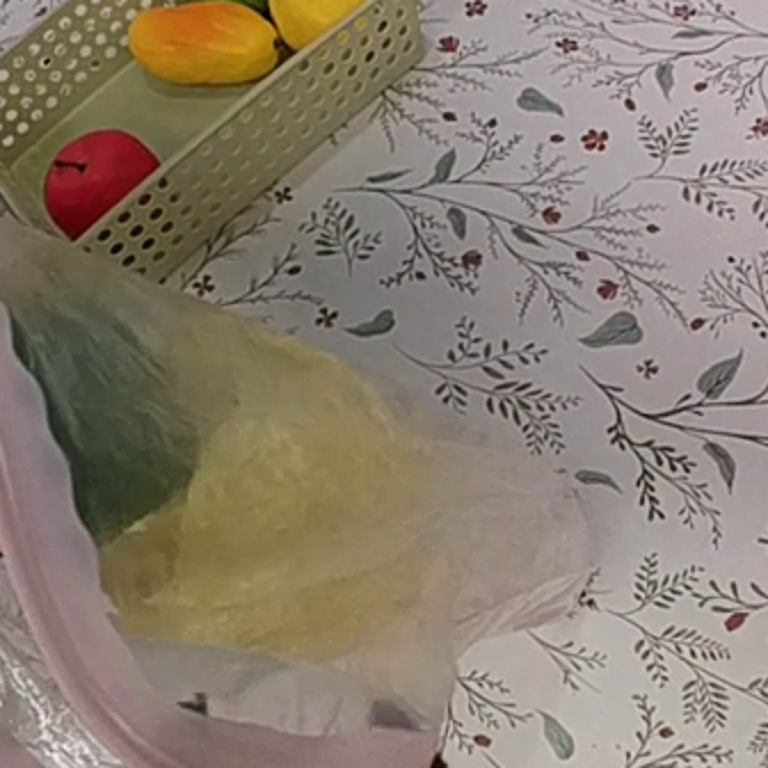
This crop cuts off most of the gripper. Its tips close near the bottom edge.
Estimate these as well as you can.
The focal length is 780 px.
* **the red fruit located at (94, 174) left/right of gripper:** left
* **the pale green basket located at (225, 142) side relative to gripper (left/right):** left
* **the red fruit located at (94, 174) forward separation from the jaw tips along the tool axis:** 38.5 cm
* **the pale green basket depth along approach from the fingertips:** 37.2 cm
